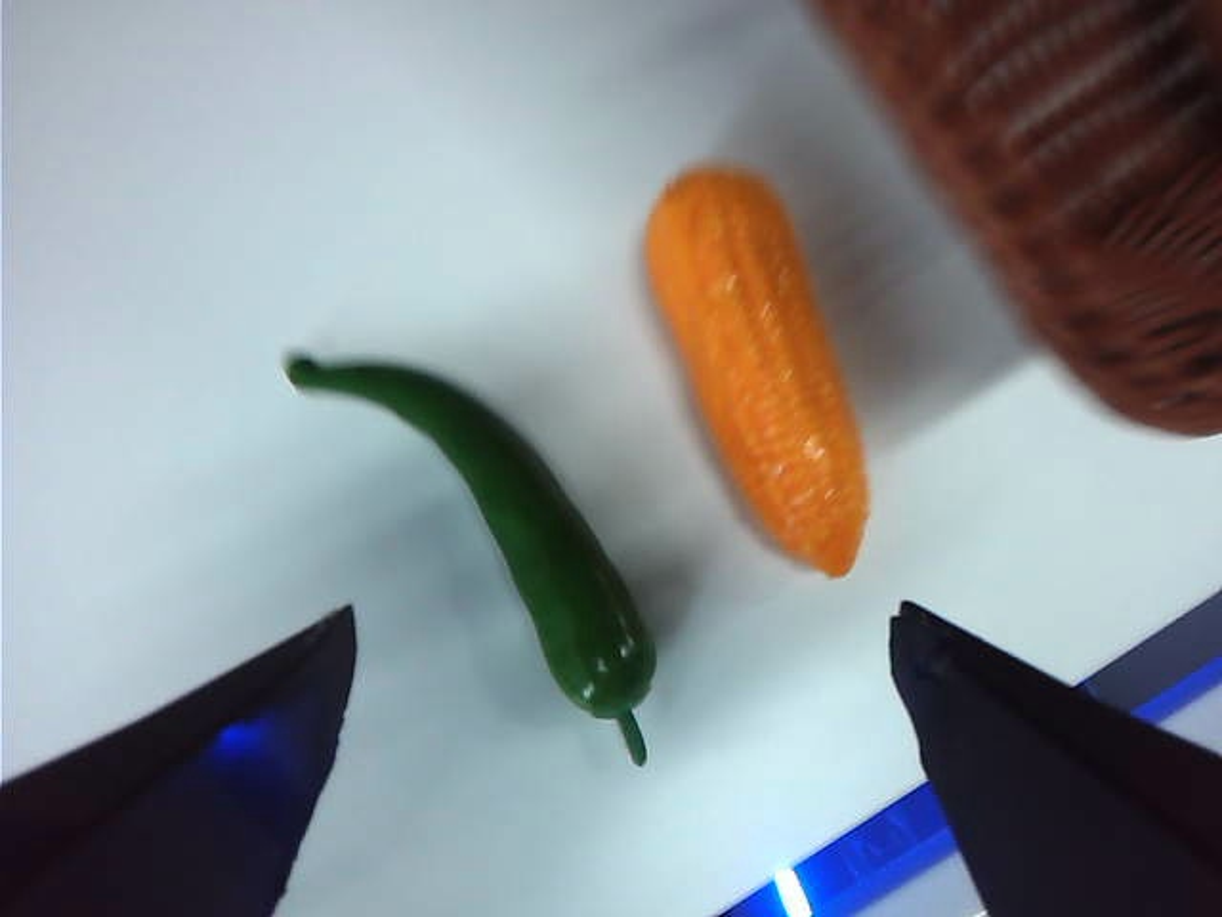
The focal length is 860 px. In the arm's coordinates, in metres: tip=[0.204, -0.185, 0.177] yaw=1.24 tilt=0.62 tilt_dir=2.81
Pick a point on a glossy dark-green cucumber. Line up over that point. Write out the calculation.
Glossy dark-green cucumber: at (508, 524)
Spot straight below the gripper: (628, 662)
Error right in the image ≈ -0.035 m
Error up in the image ≈ 0.042 m
Image right, in the arm's axes = (cos(yaw), sin(yaw)) = (cos(1.24), sin(1.24)) = (0.325, 0.946)
Image up, in the arm's axes = (-sin(yaw), cos(yaw)) = (-0.946, 0.325)
Move = error right × image right + error up × image up = -0.035 × (0.325, 0.946) + 0.042 × (-0.946, 0.325) = (-0.051, -0.019) m
Goal = tip + move = (0.204, -0.185) + (-0.051, -0.019) = (0.153, -0.204) m
Distance to move = √((-0.051)² + (-0.019)²) = 0.054 m
Already lined up (within 0.02 m)? 0.054 ≥ 0.02, so no
